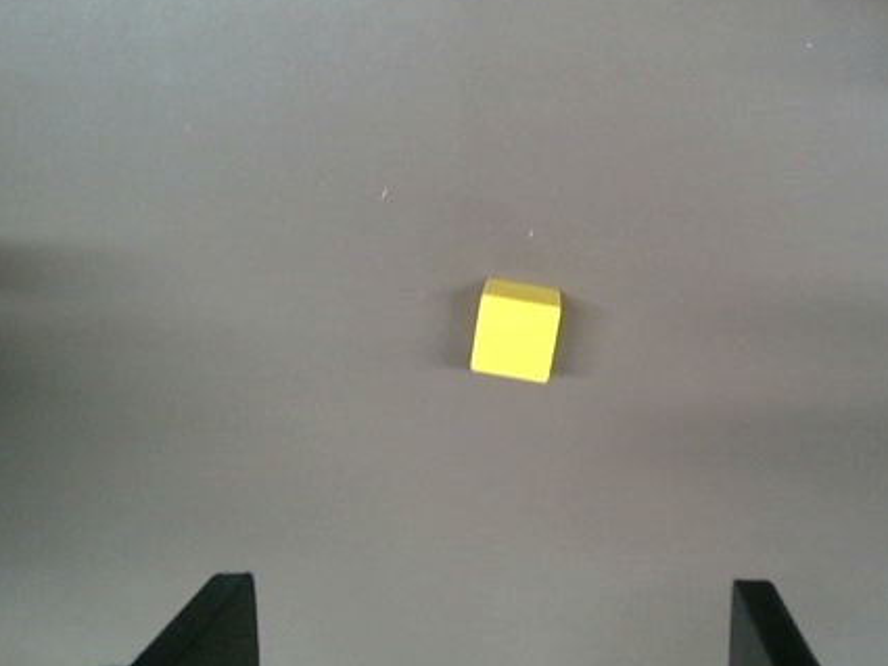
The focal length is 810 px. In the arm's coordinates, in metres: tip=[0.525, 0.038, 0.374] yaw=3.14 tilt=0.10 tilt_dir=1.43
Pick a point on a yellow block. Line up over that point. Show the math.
Yellow block: at (519, 314)
Spot straight below the gripper: (539, 273)
Error right in the picture ≈ -0.012 m
Error up in the picture ≈ -0.016 m
Picture right, in the arm's axes = (cos(yaw), sin(yaw)) = (cos(3.14), sin(3.14)) = (-1.000, 0.002)
Picture up, in the arm's axes = (-sin(yaw), cos(yaw)) = (-0.002, -1.000)
Move = error right × picture right + error up × picture up = -0.012 × (-1.000, 0.002) + (-0.016) × (-0.002, -1.000) = (0.012, 0.016) m
New position = tip + move = (0.525, 0.038) + (0.012, 0.016) = (0.537, 0.054) m
Length of the move = √(0.012² + 0.016²) = 0.02000 m
Already lined up (within 0.02 m)? 0.02000 ≥ 0.02, so no
